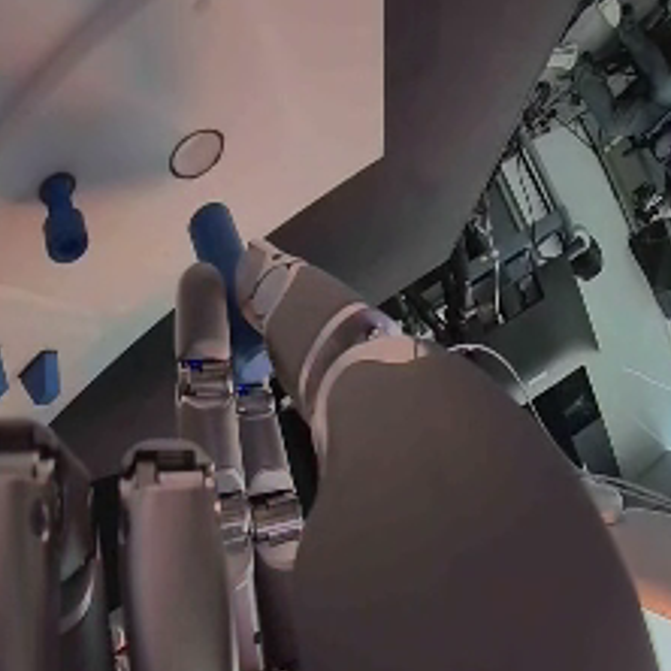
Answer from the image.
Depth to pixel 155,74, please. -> 0.105 metres
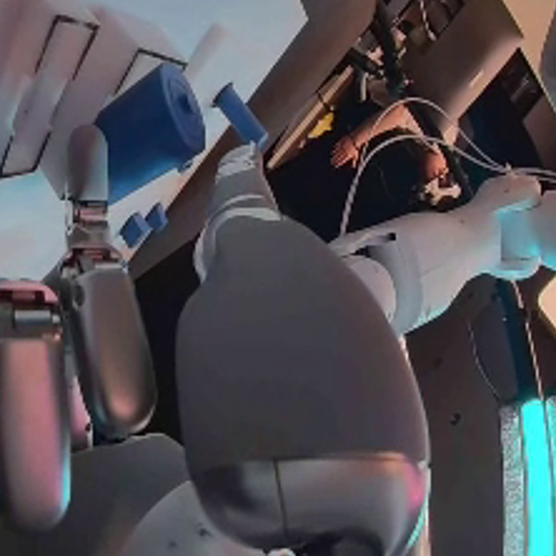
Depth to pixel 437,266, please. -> 0.421 metres
